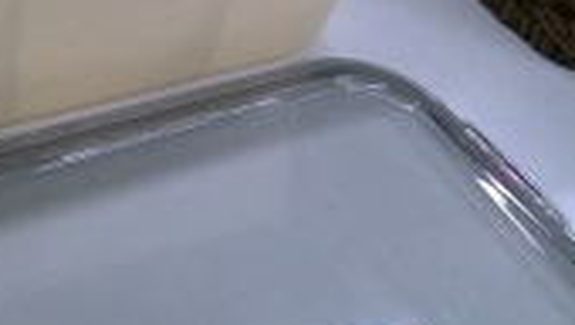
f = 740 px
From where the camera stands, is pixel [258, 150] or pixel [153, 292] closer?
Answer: pixel [153, 292]
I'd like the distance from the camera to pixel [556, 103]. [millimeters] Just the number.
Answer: 256
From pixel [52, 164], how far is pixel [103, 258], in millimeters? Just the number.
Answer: 31
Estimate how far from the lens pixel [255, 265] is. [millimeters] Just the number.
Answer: 178
